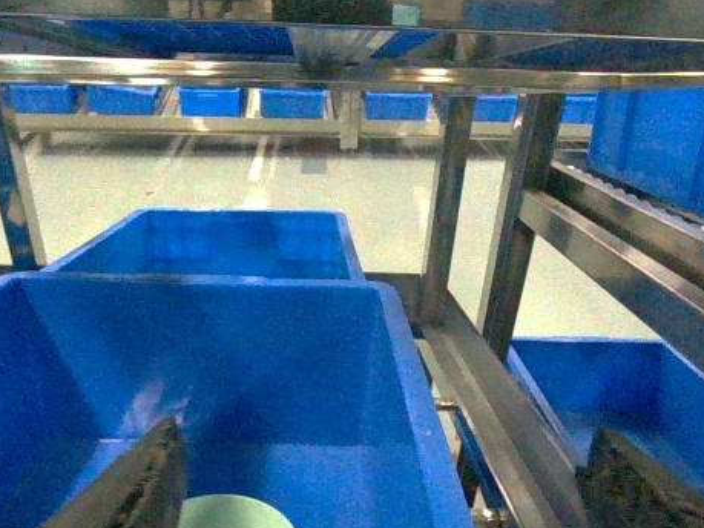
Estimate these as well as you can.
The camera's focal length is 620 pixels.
> Please verify whether the lens is less than 200 centimeters from the point at (x=695, y=141). True or false?
true
> If I'm looking through this camera, how far away is the point at (x=243, y=485), in cm? Tell me briefly.
Somewhere near 52.9 centimeters.
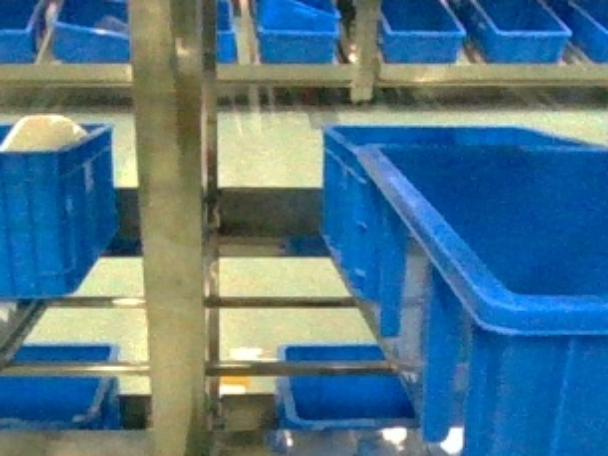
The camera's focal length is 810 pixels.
> Please verify whether the lens is less than 48 centimeters from the point at (x=16, y=216). True or false?
false
> If I'm looking through this camera, how far away is the point at (x=158, y=42), in cm? Tell me briefly.
Somewhere near 46.0 centimeters.
